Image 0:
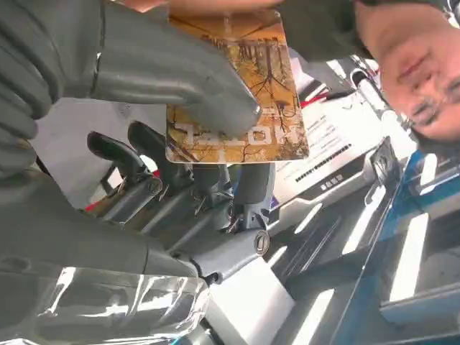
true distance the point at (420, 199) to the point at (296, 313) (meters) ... 2.12
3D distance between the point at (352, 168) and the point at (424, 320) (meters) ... 4.54
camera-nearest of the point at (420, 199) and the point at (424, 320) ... point at (424, 320)
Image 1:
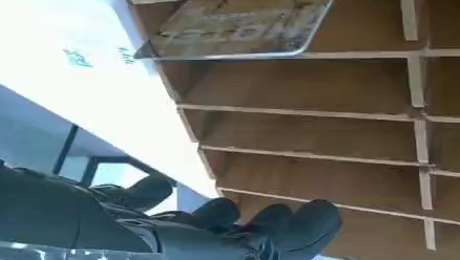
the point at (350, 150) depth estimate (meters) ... 0.19
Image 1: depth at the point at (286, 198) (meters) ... 0.22
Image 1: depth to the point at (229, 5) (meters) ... 0.14
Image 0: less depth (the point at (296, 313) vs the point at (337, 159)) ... point at (296, 313)
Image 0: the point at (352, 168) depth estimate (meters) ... 6.49
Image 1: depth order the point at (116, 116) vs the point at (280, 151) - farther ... point at (116, 116)
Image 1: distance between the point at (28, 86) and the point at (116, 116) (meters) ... 0.11
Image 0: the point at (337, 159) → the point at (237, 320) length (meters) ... 4.36
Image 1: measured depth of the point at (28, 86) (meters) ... 0.54
